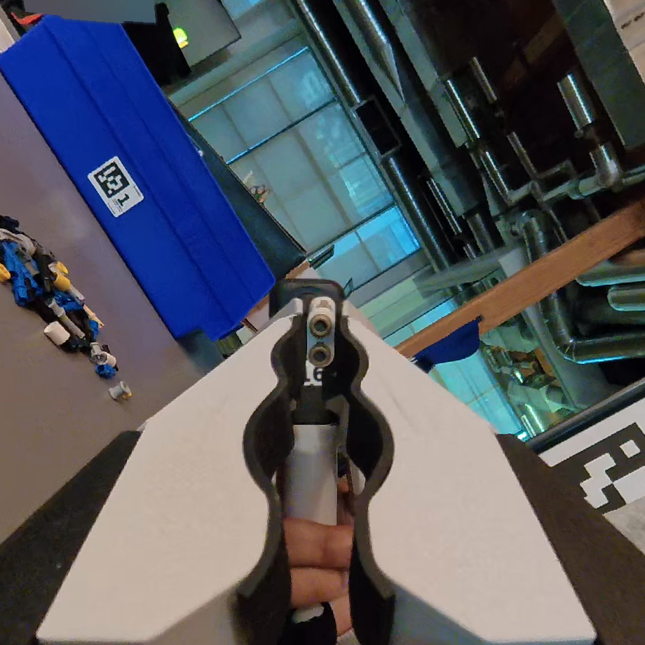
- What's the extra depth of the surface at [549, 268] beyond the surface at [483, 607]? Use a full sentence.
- In this image, the surface at [549, 268] is behind the surface at [483, 607] by roughly 302.4 centimeters.
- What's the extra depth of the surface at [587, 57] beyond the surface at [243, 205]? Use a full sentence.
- In this image, the surface at [587, 57] is behind the surface at [243, 205] by roughly 224.1 centimeters.
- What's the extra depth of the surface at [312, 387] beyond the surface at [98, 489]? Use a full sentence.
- In this image, the surface at [312, 387] is behind the surface at [98, 489] by roughly 18.1 centimeters.
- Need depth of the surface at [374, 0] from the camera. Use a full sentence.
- The surface at [374, 0] sits 527.4 centimeters from the camera.
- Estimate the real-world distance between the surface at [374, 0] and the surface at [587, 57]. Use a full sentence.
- Taking depth into account, the surface at [374, 0] and the surface at [587, 57] are 303.3 centimeters apart.
